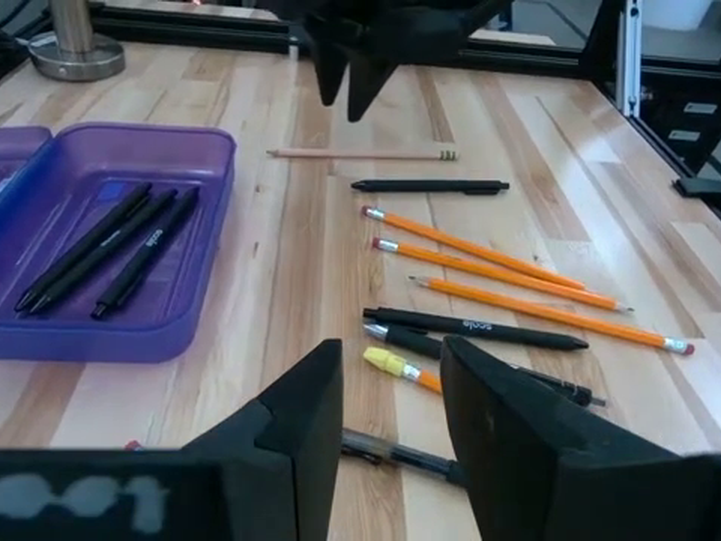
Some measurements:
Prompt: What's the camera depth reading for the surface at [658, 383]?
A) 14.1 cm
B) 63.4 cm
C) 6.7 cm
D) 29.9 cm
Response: D

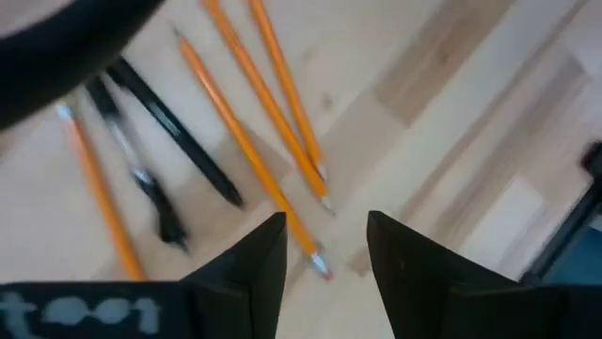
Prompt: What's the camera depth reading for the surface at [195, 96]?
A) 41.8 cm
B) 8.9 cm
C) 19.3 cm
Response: C

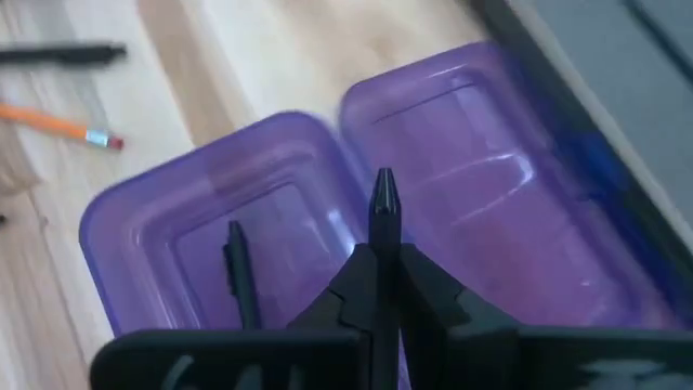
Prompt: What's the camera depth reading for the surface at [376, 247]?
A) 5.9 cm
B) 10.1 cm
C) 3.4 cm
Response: B

